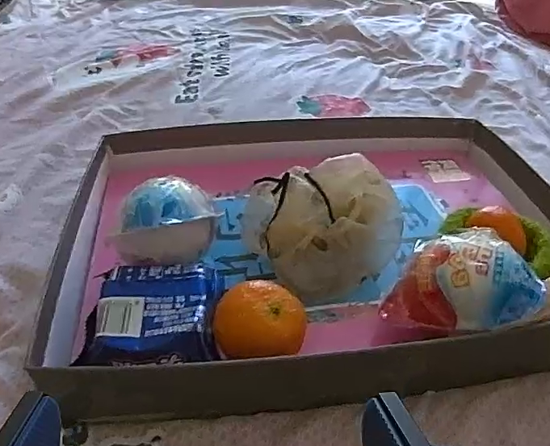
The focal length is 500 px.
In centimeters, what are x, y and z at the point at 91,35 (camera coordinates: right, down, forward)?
(-26.4, -28.7, 67.2)

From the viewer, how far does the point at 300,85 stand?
0.520 metres

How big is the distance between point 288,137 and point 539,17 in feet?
2.472

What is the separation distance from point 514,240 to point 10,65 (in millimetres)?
608

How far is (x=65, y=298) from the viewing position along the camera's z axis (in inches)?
9.23

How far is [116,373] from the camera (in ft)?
0.588

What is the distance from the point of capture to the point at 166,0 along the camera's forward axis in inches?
33.87

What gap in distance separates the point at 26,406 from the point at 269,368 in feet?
0.355

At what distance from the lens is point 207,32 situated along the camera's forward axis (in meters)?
0.672

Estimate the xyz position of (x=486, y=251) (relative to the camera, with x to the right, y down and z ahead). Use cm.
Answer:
(9.4, 1.1, 20.6)

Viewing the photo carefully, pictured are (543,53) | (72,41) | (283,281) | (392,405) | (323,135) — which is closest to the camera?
(392,405)

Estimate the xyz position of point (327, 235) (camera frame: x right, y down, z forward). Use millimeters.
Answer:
(27, 6, 255)

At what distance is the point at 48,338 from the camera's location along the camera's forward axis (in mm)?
204

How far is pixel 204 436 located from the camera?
189mm

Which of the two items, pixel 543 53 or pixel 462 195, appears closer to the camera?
pixel 462 195

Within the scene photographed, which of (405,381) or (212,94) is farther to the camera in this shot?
(212,94)

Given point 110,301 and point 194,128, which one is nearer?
point 110,301

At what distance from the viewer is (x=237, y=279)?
270 mm

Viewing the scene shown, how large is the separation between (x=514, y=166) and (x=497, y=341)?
191 millimetres

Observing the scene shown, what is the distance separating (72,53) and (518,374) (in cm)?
62.2

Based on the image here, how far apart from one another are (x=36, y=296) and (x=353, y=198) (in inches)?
7.20

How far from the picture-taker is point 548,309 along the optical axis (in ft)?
0.651

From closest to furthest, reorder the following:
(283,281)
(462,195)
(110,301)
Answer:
(110,301), (283,281), (462,195)
